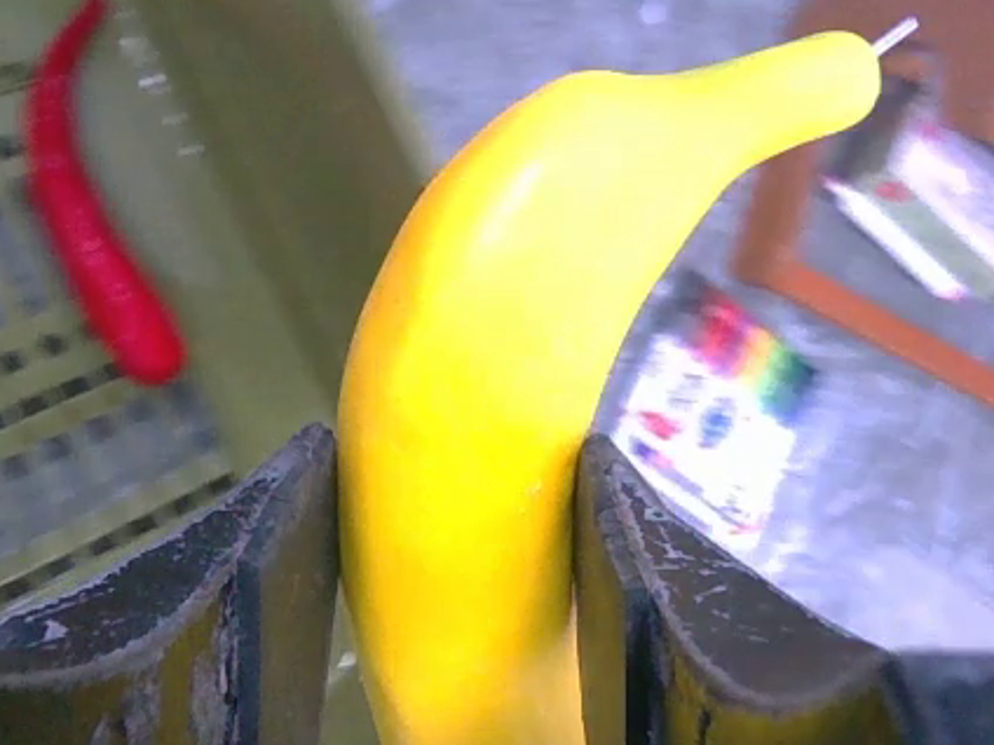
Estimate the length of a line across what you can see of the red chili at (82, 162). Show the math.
True size ≈ 13.6 cm
Edges: (55, 39), (131, 377)
Size in the image = √((131 - 55)² + (377 - 39)²) = 346 px
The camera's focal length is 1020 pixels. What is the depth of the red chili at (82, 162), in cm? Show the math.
Depth = focal length · true size / size in the image = 1020 · 13.6 / 346 = 40.1 cm
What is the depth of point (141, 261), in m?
0.401
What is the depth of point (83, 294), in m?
0.375
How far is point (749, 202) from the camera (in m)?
0.560
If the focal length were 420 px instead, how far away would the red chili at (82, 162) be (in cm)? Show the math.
Depth = focal length · true size / size in the image = 420 · 13.6 / 346 = 16.5 cm
